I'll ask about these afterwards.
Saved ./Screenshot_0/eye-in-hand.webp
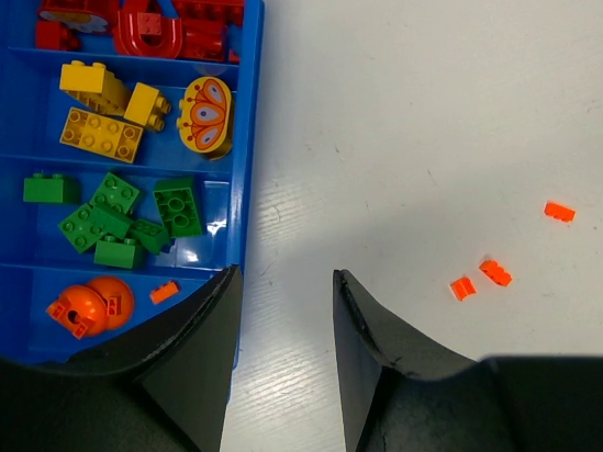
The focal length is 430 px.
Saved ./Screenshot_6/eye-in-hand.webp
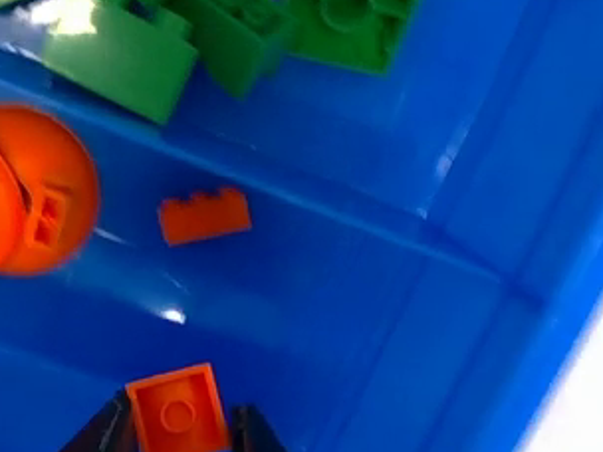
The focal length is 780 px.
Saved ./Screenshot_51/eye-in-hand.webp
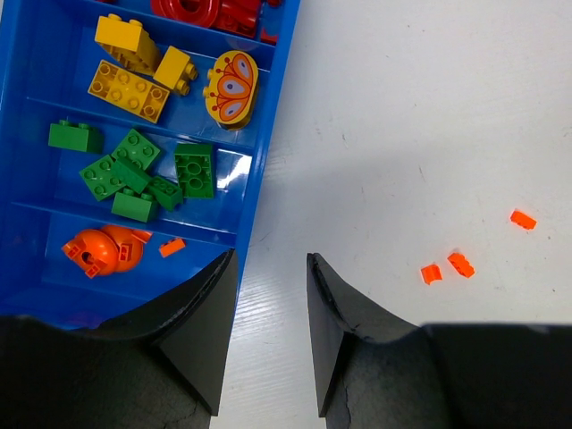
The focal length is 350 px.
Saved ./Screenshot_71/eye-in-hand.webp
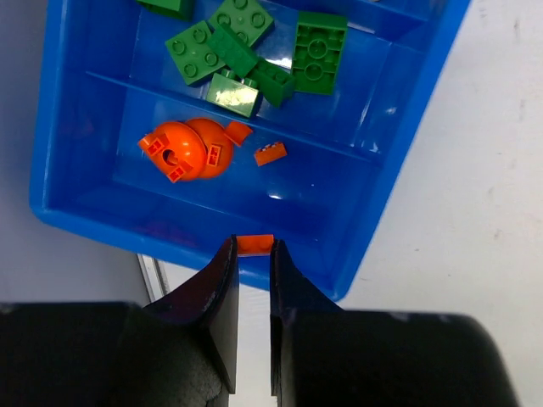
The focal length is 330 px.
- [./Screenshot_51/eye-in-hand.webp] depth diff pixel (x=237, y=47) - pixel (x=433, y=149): -0.059 metres
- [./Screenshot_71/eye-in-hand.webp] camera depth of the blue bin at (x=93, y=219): 0.201 metres
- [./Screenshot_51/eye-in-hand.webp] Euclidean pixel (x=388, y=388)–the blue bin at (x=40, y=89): 0.335 metres
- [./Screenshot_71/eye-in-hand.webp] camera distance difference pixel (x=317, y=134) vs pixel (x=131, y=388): 0.215 metres
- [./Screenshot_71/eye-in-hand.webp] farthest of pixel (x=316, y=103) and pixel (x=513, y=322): Pixel (x=513, y=322)
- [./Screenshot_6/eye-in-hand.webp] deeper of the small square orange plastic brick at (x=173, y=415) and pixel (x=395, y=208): Pixel (x=395, y=208)
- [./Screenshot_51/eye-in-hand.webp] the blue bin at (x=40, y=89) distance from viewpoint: 0.276 metres
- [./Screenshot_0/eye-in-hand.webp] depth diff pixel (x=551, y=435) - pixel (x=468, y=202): -0.361 metres
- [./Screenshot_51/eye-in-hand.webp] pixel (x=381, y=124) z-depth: 0.349 metres
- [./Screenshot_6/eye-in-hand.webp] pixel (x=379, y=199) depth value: 0.229 metres
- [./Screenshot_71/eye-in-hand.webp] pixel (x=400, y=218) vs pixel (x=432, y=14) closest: Pixel (x=432, y=14)
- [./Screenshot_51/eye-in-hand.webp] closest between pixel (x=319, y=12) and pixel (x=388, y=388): Pixel (x=388, y=388)
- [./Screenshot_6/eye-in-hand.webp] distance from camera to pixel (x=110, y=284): 0.222 metres
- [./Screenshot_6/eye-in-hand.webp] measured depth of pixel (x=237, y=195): 0.216 metres
